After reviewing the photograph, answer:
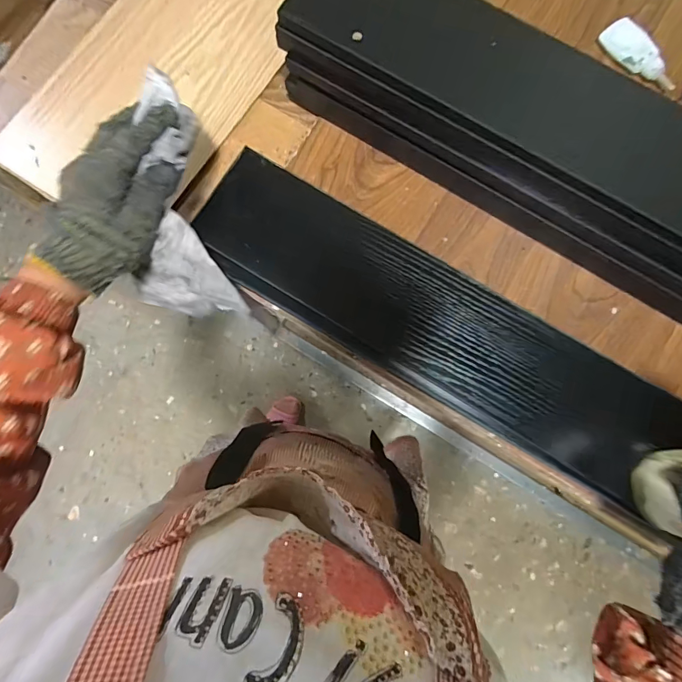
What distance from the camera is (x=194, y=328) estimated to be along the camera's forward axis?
123.5cm

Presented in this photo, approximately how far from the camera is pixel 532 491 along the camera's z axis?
1168 millimetres

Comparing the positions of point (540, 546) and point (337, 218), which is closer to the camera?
point (337, 218)

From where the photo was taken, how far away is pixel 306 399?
4.000 ft

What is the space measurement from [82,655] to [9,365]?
0.19 meters

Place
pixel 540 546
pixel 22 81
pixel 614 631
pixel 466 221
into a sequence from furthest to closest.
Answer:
pixel 540 546 > pixel 22 81 > pixel 466 221 > pixel 614 631

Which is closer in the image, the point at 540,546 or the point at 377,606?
the point at 377,606

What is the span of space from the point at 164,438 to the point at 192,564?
110.4 cm

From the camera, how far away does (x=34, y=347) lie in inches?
10.69

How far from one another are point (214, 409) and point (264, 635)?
1.09m

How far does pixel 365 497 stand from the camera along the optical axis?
36.5 cm

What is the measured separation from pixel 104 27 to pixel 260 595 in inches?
21.85

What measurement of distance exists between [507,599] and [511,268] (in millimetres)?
1152

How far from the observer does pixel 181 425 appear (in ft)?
3.90

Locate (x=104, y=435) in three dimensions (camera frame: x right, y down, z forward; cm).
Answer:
(-70.0, 27.9, 119.0)

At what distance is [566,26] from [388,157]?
25.7 cm

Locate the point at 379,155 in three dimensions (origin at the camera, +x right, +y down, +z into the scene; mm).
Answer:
(40, -192, 405)

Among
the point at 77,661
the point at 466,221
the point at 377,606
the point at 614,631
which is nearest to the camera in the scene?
the point at 77,661

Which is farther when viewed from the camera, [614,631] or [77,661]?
[614,631]

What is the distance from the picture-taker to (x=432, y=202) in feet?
1.31

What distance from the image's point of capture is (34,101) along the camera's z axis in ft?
1.34

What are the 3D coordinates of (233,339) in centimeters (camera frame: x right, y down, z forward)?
(-32.8, -0.6, 122.2)

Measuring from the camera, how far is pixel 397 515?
38.5cm
